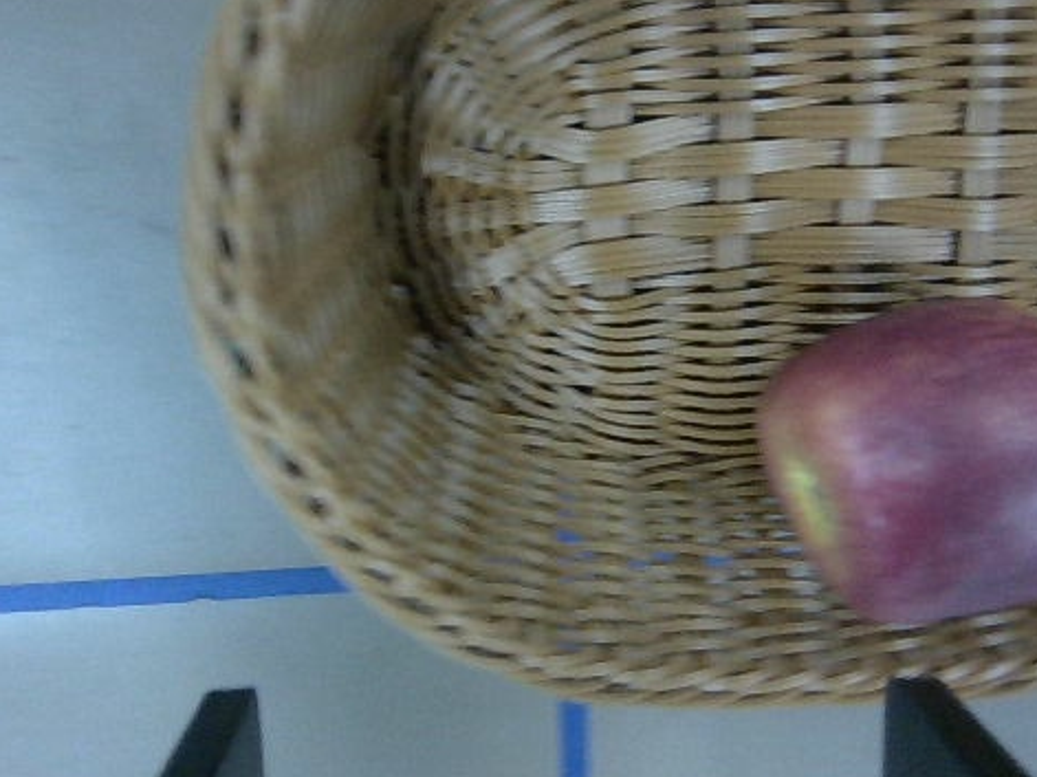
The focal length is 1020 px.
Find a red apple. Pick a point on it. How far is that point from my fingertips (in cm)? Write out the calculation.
Where the fingertips would meet: at (566, 705), depth: about 16.0 cm
Red apple: at (943, 467), depth: about 22.5 cm
Forward = object depth - fingertip depth = 22.5 - 16.0 = 6.5 cm
Right of the fingertips: about 8.8 cm
Down from the fingertips: about -2.9 cm
Distance = sqrt(forward^2 + right^2 + down^2) = sqrt(6.5^2 + 8.8^2 + (-2.9)^2) = 11.3 cm
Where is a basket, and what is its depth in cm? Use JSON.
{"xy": [597, 106], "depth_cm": 25.4}
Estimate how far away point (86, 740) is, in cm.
33.3
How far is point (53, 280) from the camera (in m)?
0.28
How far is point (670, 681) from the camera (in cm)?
25.3
